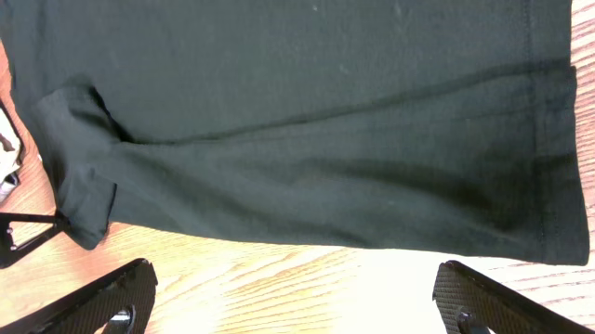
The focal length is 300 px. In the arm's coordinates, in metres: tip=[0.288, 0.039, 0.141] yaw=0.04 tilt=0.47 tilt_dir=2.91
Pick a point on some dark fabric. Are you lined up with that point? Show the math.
Dark fabric: pixel (354, 123)
Spot straight below the gripper: (384, 158)
Gap right in the picture ≈ -0.024 m
Gap up in the picture ≈ 0.024 m
Picture right, in the arm's axes = (cos(yaw), sin(yaw)) = (cos(0.04), sin(0.04)) = (0.999, 0.040)
Picture up, in the arm's axes = (-sin(yaw), cos(yaw)) = (-0.040, 0.999)
Move = gap right × picture right + gap up × picture up = -0.024 × (0.999, 0.040) + 0.024 × (-0.040, 0.999) = (-0.025, 0.023) m
Target = tip + move = (0.288, 0.039) + (-0.025, 0.023) = (0.263, 0.062) m
Length of the move = √((-0.025)² + 0.023²) = 0.034 m
Lined up (within 0.02 m)? 0.034 ≥ 0.02, so no
